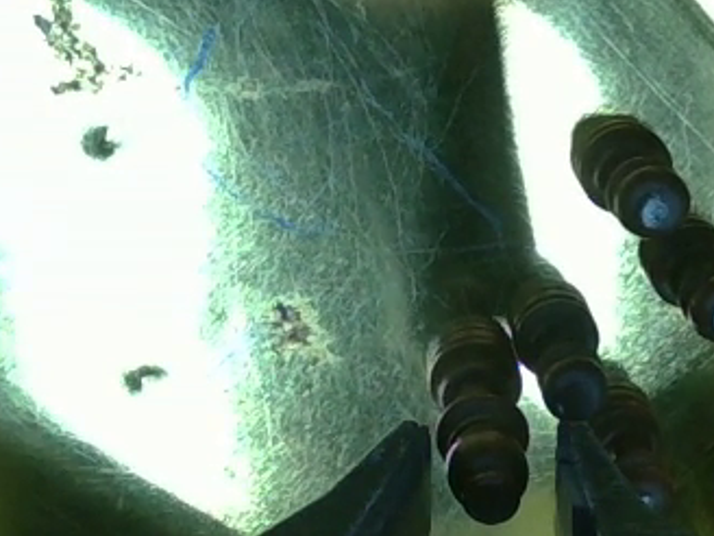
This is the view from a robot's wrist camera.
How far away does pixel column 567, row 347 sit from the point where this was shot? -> 15.3 cm
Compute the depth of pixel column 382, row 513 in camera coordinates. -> 10.3 cm
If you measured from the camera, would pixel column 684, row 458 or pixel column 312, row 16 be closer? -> Pixel column 312, row 16
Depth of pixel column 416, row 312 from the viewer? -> 17.0 cm
